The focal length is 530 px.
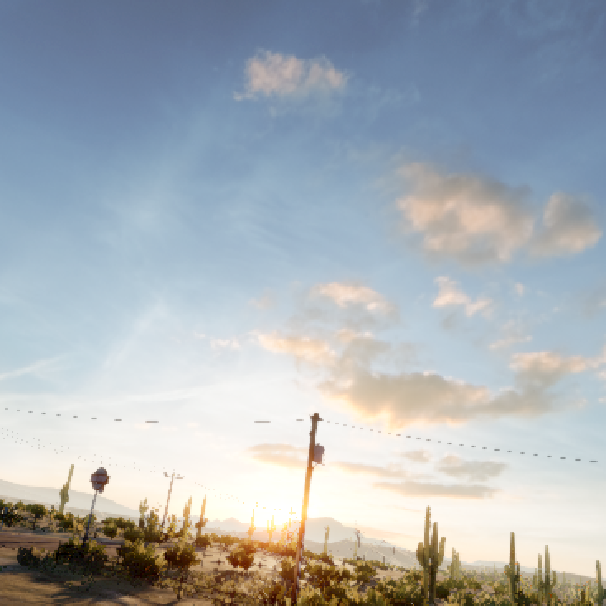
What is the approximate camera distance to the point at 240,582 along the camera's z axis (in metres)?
28.4

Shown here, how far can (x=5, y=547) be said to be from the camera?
23267mm

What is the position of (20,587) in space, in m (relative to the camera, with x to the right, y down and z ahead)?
(-9.19, 9.40, 14.94)

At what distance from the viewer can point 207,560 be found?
4250 cm

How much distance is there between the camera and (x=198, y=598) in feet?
68.2

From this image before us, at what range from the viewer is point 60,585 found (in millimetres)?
17033

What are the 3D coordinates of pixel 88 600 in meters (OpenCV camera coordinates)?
(-7.03, 9.89, 15.32)

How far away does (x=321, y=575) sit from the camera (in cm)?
4330

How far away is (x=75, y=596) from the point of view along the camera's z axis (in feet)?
50.3

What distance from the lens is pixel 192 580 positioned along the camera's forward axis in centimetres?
2715

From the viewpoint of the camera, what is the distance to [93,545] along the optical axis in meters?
24.5

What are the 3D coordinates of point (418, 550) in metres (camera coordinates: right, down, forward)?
(10.41, 23.79, 49.07)

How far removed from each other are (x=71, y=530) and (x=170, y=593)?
31194 millimetres
